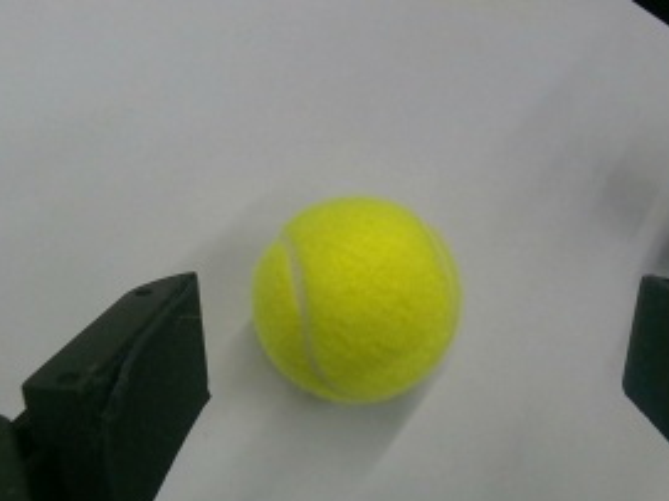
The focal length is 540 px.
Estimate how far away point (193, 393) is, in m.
0.10
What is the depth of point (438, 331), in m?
0.16
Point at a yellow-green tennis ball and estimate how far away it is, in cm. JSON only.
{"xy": [354, 289], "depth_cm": 14.5}
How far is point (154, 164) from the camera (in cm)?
21.7
